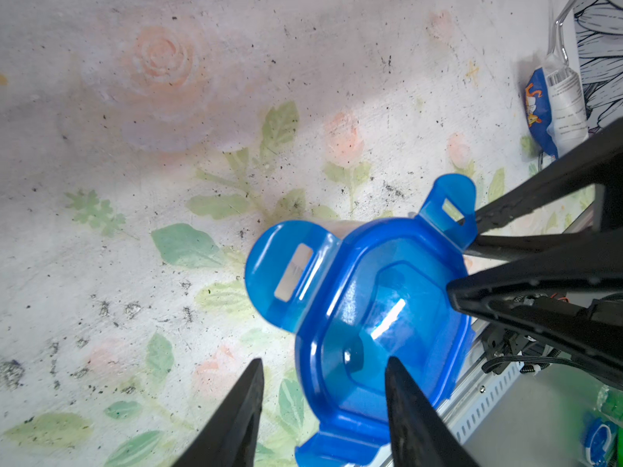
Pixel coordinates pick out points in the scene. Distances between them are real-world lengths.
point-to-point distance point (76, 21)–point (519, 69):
46.8 centimeters.
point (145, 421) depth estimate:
21.1 centimeters.
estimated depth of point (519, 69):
33.3 centimeters.
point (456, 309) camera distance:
11.1 centimeters.
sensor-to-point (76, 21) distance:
17.2 centimeters.
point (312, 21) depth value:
22.6 centimeters.
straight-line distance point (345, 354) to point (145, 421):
20.0 centimeters.
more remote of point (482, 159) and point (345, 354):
Point (482, 159).
